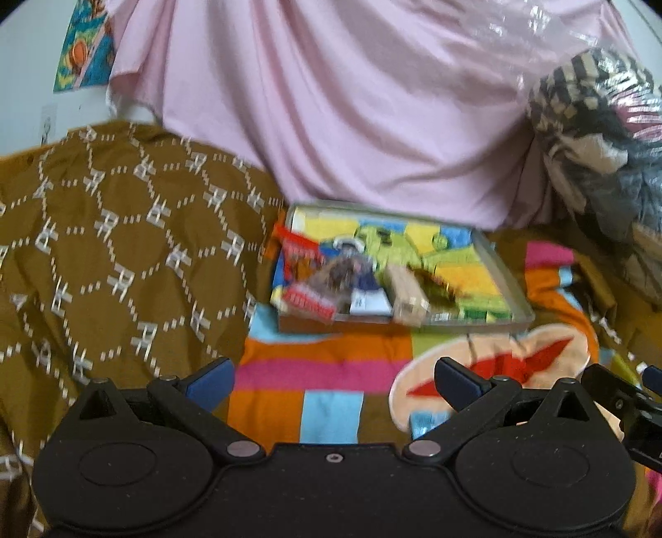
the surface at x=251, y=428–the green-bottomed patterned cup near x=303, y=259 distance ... Not in view
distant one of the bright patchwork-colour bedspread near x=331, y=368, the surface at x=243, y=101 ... The surface at x=243, y=101
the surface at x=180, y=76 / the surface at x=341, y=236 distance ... 40.6 cm
